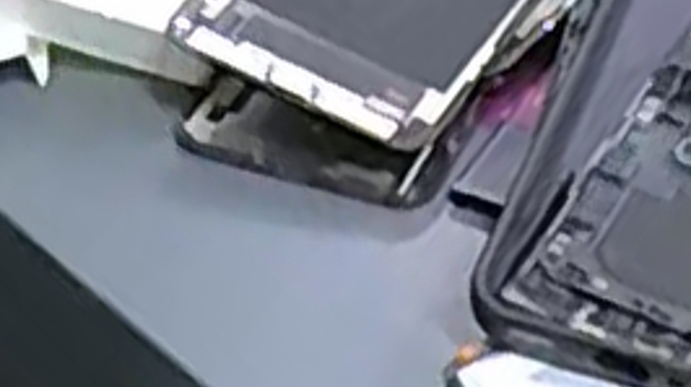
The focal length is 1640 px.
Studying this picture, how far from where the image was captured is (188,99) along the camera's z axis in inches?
16.92

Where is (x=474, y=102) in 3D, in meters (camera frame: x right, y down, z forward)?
(0.032, -0.023, 0.409)

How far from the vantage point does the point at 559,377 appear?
34.7 cm

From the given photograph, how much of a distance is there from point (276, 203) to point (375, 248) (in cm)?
2.8

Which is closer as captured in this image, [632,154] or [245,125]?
[632,154]

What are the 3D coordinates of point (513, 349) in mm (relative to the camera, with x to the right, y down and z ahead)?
(36, 34, 352)

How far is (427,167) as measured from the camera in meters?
0.402

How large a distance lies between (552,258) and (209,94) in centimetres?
11.4

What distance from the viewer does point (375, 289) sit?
37.5 centimetres

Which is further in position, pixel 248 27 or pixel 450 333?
pixel 248 27

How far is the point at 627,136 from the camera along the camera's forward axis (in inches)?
14.86

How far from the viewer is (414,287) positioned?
1.232 ft

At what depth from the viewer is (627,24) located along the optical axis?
41.0 cm

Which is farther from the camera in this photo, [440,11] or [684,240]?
[440,11]

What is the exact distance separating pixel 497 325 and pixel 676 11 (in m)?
0.105

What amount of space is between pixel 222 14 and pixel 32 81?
5.7 centimetres

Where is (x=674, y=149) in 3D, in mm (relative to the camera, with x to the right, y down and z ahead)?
(75, -10, 373)

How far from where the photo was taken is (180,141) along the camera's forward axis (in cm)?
41.9

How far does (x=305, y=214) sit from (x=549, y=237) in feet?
0.212

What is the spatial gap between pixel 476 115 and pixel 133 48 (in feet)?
0.309
